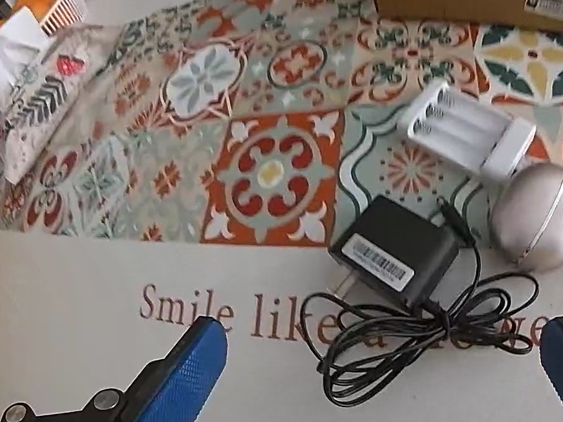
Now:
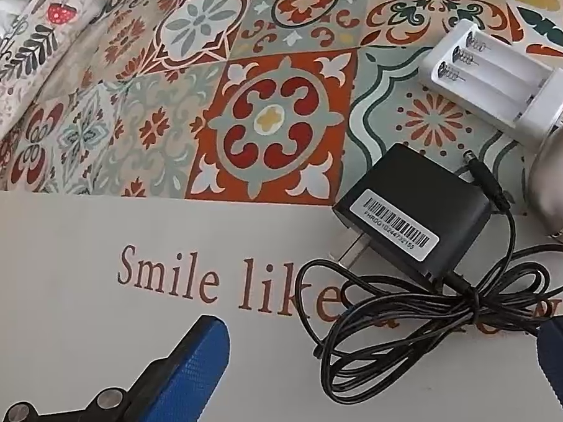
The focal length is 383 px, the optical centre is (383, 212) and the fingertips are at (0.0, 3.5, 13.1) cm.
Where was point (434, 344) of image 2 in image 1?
[415, 358]
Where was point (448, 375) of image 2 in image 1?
[431, 386]
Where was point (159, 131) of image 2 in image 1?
[172, 182]
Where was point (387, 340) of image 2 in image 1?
[376, 354]
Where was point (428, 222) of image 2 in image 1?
[405, 259]
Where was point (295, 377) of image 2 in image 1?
[299, 392]
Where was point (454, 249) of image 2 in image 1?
[428, 280]
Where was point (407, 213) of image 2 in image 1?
[388, 252]
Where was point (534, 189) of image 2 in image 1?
[496, 226]
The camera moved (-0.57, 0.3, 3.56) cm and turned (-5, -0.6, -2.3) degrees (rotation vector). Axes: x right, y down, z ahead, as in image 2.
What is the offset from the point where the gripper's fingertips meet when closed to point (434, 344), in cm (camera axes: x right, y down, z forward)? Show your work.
Match in image 1: (415, 358)
Lens distortion: too large to triangulate
Estimated depth: about 14.1 cm
Right of the camera: about 2.0 cm
Down from the camera: about 5.1 cm
Offset = (right, down, depth) - fingertips = (2.0, 5.1, 14.1) - (0.0, 3.5, 13.1) = (2.0, 1.6, 1.0) cm
Between the fingers? no
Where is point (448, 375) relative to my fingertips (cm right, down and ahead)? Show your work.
Match in image 1: (431, 386)
Lens distortion: too large to triangulate
Estimated depth: about 15.8 cm
Right of the camera: about 2.9 cm
Down from the camera: about 7.3 cm
Offset = (right, down, depth) - fingertips = (2.9, 7.3, 15.8) - (0.0, 3.5, 13.1) = (2.9, 3.8, 2.7) cm
Between the fingers? no
